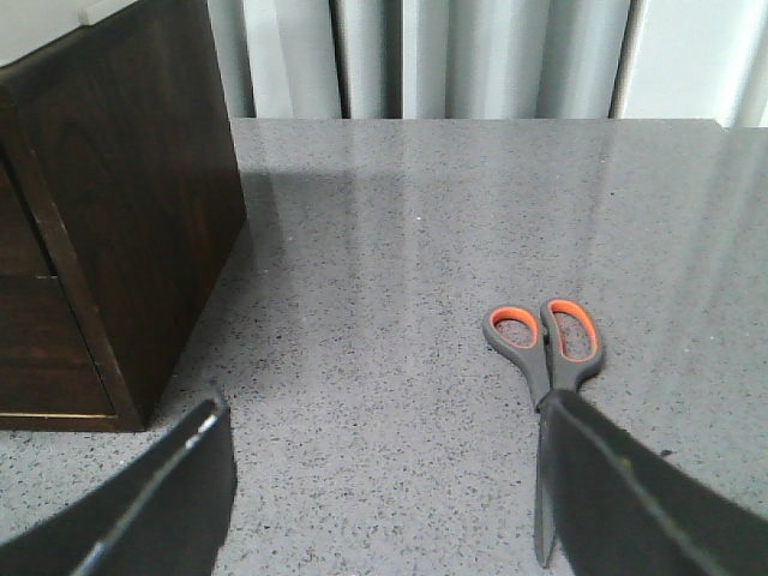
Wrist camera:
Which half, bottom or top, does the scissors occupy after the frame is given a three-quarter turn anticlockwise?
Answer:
bottom
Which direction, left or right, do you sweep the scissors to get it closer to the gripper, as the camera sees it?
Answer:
left
